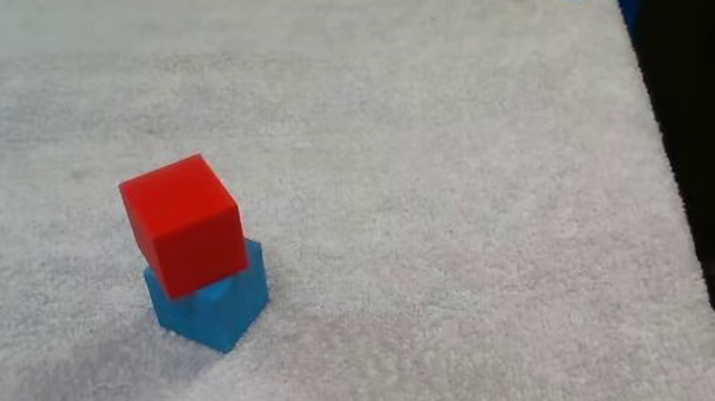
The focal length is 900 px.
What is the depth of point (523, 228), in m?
0.452
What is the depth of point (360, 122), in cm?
52.9
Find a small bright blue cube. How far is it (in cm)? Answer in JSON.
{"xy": [216, 314], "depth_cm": 39.4}
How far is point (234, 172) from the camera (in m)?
0.509
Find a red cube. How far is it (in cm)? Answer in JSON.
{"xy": [179, 209], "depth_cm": 36.7}
